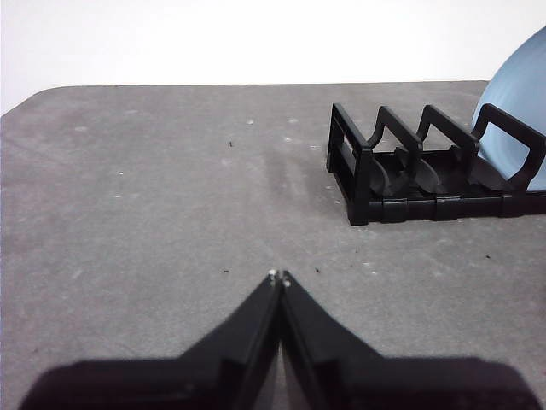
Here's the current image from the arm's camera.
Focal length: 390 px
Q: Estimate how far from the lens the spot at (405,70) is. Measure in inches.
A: I'd estimate 30.3 in.
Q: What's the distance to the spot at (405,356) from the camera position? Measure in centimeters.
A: Around 24.4 cm.
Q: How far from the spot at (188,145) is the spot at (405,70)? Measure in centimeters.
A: ~49.3 cm
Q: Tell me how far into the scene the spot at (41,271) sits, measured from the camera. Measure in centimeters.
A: About 29.8 cm.
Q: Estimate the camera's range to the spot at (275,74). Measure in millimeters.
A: Maybe 745 mm.
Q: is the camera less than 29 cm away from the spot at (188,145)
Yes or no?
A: no
